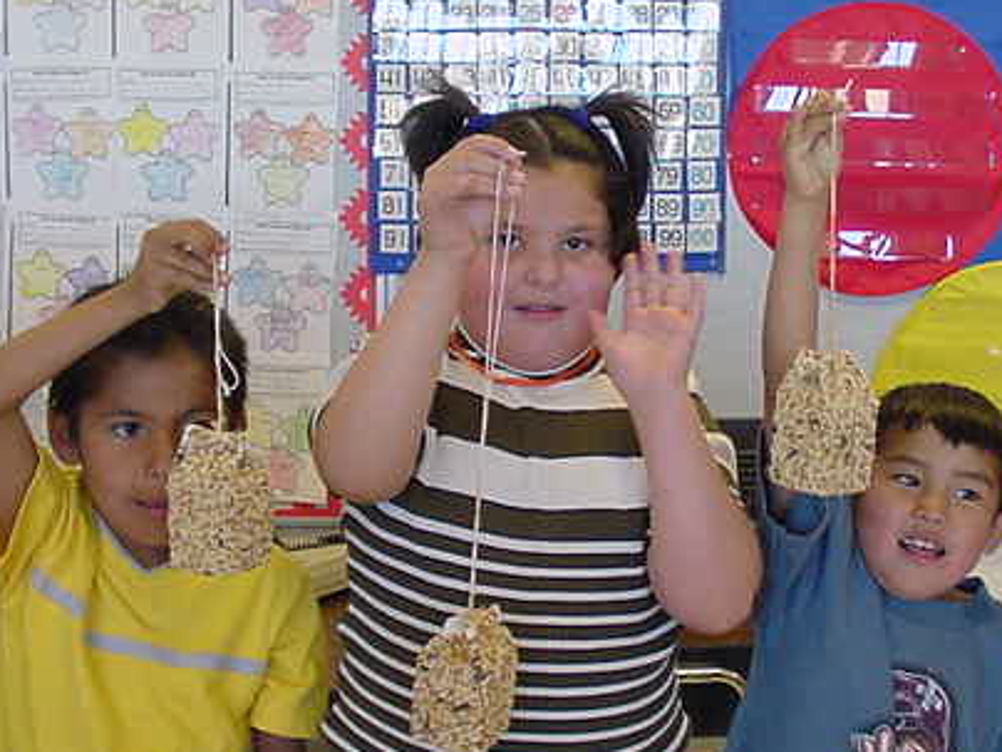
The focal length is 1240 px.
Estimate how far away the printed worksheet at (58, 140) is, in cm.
238.7
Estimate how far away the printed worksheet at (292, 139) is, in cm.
241.0
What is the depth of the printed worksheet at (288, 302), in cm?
243.8
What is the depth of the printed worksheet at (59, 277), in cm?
239.6
